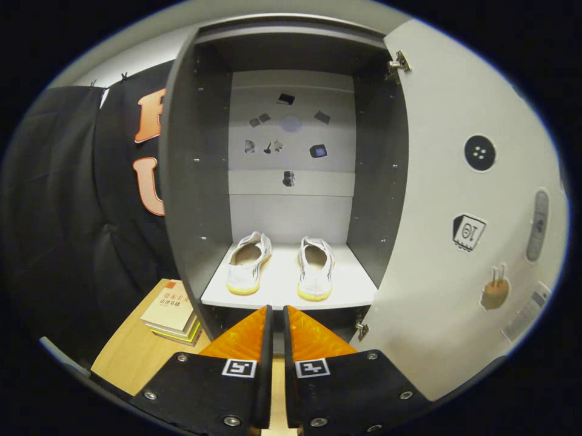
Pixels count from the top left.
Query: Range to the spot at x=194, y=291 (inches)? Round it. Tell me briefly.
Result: Along the camera's viewing axis, the spot at x=194, y=291 is 12 in out.
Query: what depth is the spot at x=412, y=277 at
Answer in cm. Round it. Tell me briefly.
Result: In this image, the depth of the spot at x=412, y=277 is roughly 22 cm.
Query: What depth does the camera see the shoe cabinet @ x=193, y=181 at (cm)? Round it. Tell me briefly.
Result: The depth of the shoe cabinet @ x=193, y=181 is 31 cm.
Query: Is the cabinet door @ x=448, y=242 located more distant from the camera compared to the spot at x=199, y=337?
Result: nope
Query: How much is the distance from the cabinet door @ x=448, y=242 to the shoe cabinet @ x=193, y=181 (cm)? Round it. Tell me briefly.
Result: The distance separating the cabinet door @ x=448, y=242 and the shoe cabinet @ x=193, y=181 is roughly 38 cm.
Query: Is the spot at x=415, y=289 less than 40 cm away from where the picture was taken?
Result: yep
